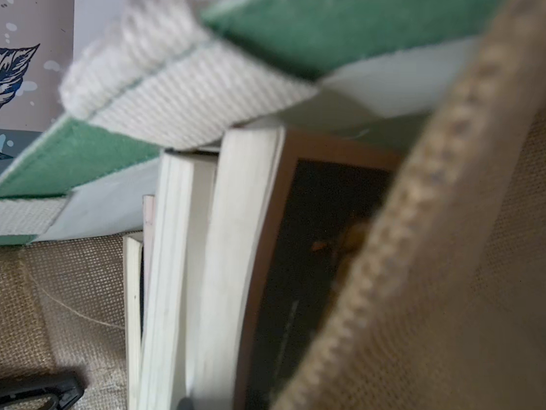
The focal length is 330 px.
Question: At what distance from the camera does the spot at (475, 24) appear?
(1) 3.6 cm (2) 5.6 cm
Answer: 2

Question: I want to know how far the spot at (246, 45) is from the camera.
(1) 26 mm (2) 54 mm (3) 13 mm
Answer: 2

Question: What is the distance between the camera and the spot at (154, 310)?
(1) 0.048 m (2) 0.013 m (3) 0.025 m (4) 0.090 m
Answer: 4

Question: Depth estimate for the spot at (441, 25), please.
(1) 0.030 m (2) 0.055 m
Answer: 2

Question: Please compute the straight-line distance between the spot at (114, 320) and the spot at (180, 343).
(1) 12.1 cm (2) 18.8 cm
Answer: 1

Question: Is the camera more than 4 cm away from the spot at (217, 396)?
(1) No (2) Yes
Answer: 2

